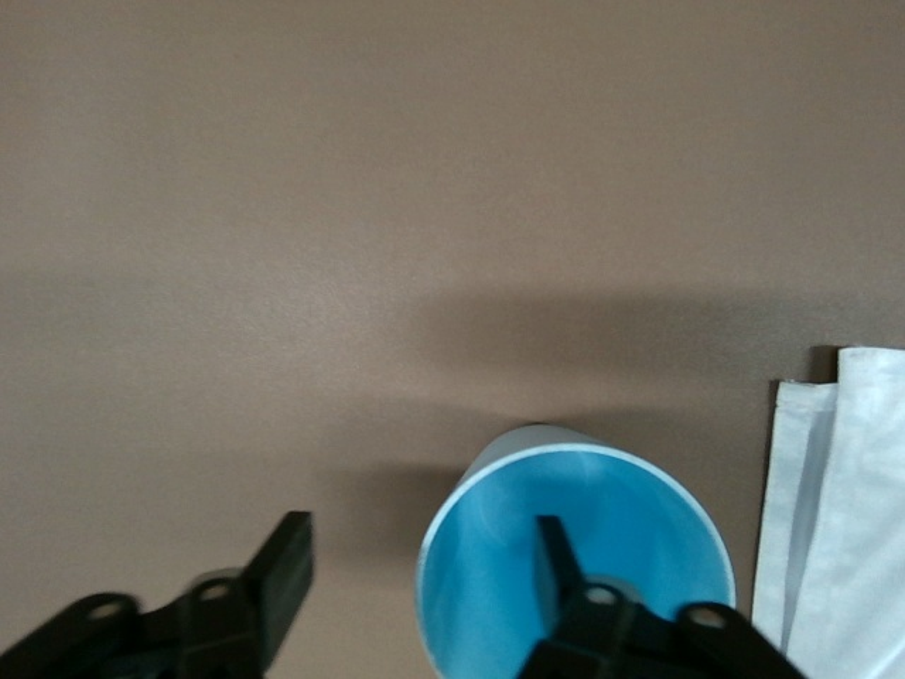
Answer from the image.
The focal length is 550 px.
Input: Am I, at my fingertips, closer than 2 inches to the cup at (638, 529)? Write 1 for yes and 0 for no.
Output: 0
